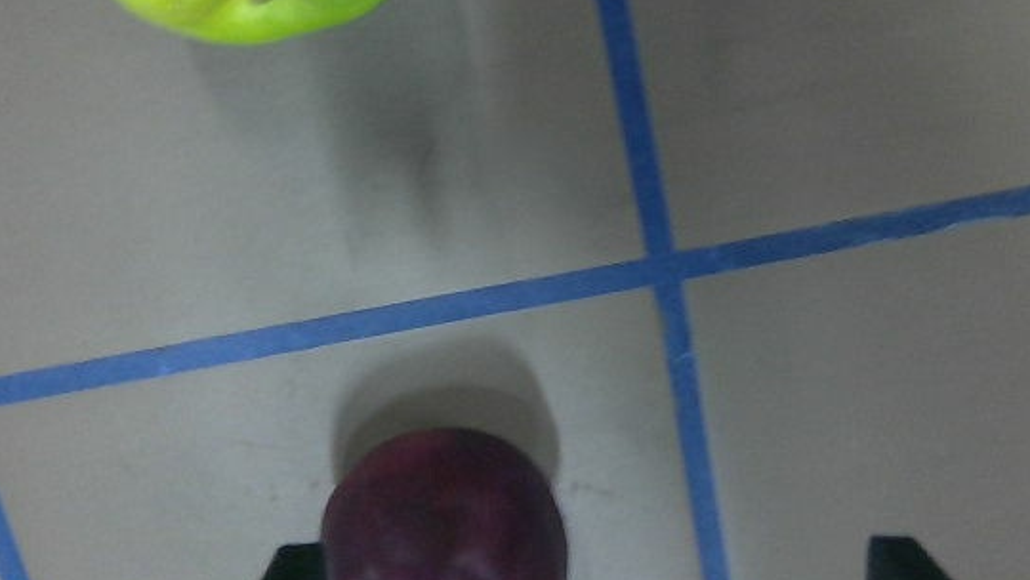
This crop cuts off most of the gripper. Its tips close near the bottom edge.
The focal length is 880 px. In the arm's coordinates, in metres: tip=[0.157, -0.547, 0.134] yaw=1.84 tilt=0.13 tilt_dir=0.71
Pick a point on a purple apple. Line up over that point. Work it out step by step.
Purple apple: at (443, 554)
Going straight down, the gripper lands at: (538, 330)
Gap right in the picture ≈ -0.030 m
Gap up in the picture ≈ -0.041 m
Picture right, in the arm's axes = (cos(yaw), sin(yaw)) = (cos(1.84), sin(1.84)) = (-0.266, 0.964)
Picture up, in the arm's axes = (-sin(yaw), cos(yaw)) = (-0.964, -0.266)
Move = gap right · picture right + gap up · picture up = -0.030 · (-0.266, 0.964) + (-0.041) · (-0.964, -0.266) = (0.048, -0.018) m
New position = tip + move = (0.157, -0.547) + (0.048, -0.018) = (0.205, -0.565) m
Length of the move = √(0.048² + (-0.018)²) = 0.051 m
Lined up before moving (within 0.02 m)? 0.051 ≥ 0.02, so no
